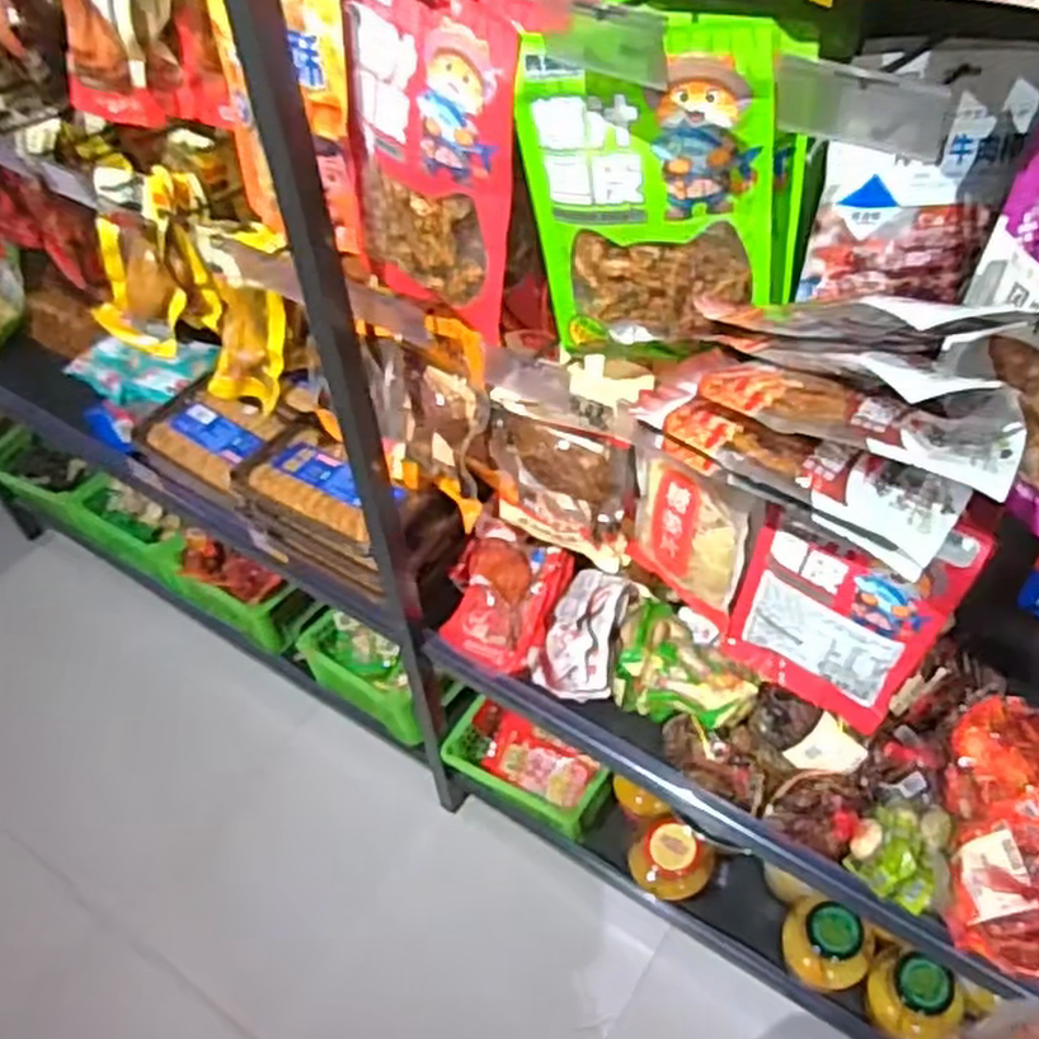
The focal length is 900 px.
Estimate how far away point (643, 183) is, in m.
0.681
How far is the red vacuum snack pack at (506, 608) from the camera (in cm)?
125.9
